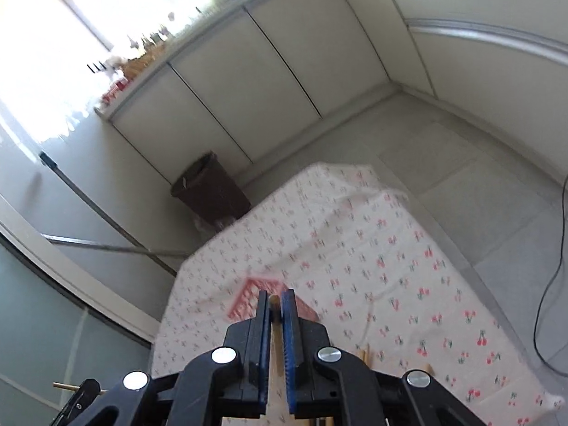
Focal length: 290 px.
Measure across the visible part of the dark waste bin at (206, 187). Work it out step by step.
True size ≈ 21.7 cm
Edge pixels: (190, 208), (232, 179)
Size in the image = √((232 - 190)² + (208 - 179)²) = 51 px
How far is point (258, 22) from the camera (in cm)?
94.8
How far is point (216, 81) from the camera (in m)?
1.09
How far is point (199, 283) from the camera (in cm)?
64.3
